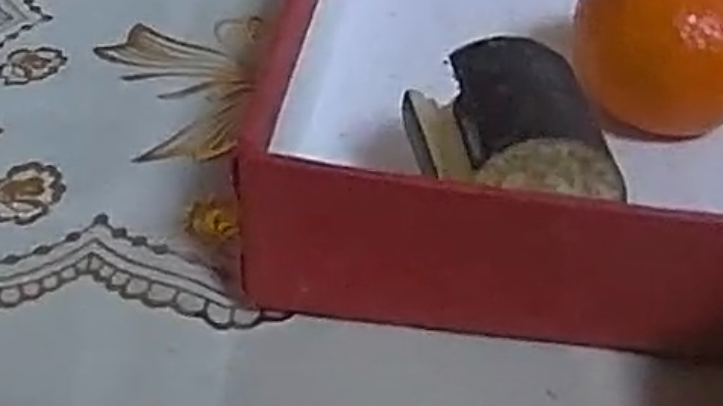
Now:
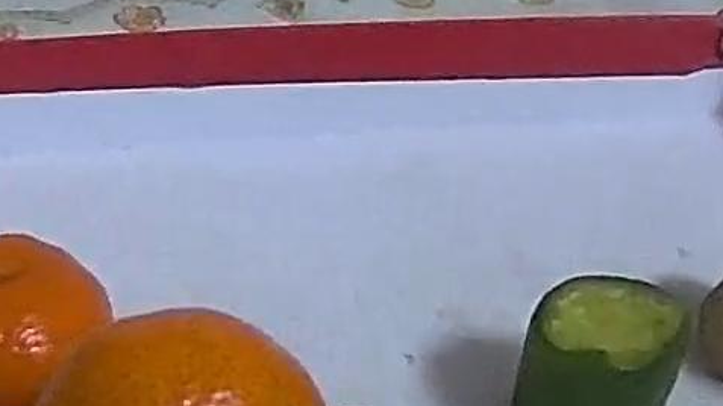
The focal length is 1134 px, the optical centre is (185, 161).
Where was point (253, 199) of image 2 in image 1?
out of view
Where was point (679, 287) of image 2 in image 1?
out of view
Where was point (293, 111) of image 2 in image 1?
out of view
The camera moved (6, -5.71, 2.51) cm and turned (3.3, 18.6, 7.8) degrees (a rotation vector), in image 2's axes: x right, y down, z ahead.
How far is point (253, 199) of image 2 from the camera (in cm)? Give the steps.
Same point in image 1: out of view, so can't triangulate
Depth by eye ≈ 29.9 cm
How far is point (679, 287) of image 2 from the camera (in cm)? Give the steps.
Same point in image 1: out of view, so can't triangulate
Depth by eye ≈ 26.7 cm
